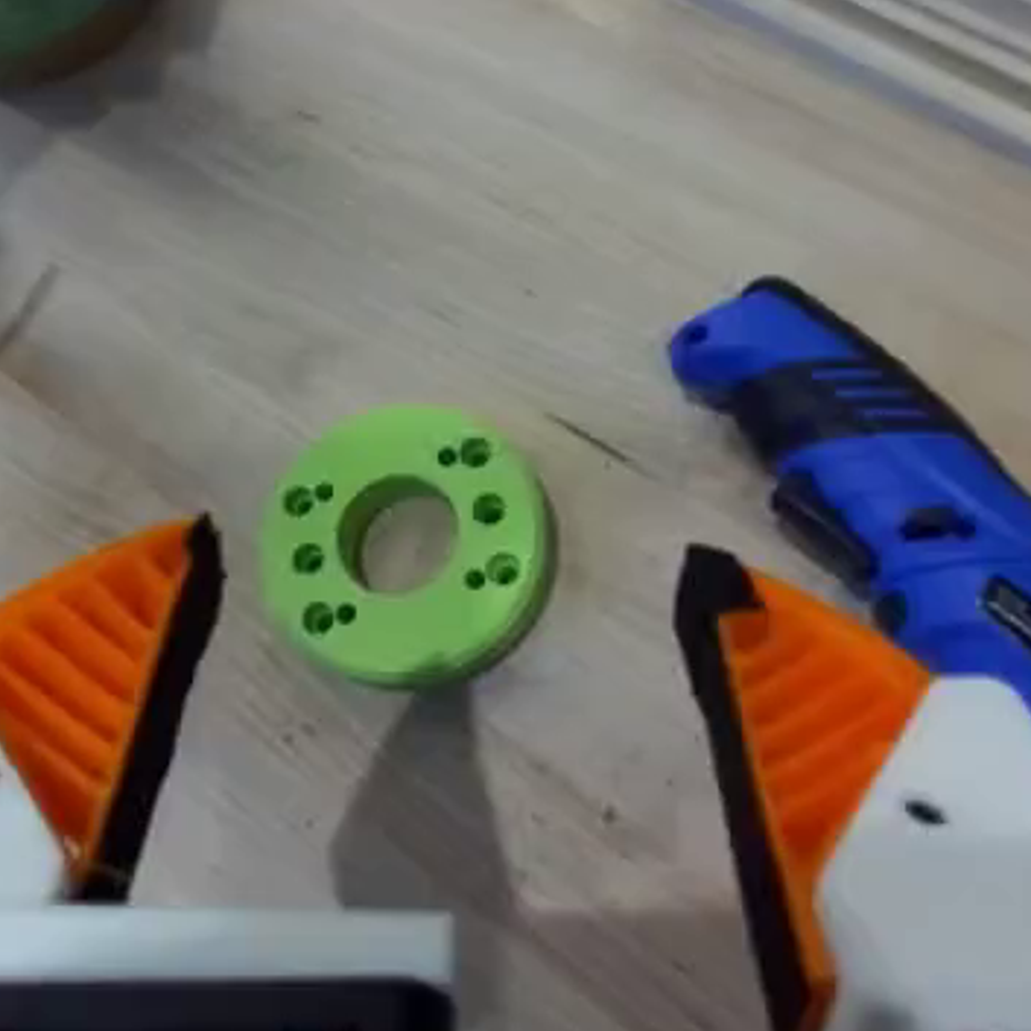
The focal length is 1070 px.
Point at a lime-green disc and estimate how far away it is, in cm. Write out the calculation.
Position in the image: (419, 638)
Opposite edges: (261, 546), (550, 546)
Size in pixels = 550 - 261 = 289 px
Real size: about 8.9 cm
Distance from the camera = focal length * real size / size in pixels = 1070 * 8.9 / 289 = 33.0 cm
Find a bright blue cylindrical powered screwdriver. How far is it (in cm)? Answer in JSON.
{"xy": [903, 506], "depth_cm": 27.3}
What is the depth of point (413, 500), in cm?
34.1
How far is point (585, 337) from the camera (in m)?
0.351
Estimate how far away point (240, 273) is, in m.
0.390
